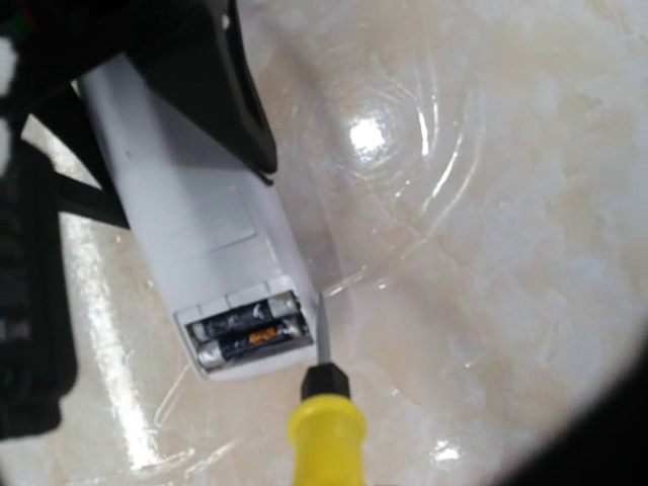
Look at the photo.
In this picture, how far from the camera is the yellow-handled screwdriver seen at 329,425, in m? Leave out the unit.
0.109
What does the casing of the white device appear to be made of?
The casing appears to be made of plastic.
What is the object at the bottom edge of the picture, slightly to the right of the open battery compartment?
It is a screwdriver.
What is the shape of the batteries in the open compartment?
The batteries are cylindrical.
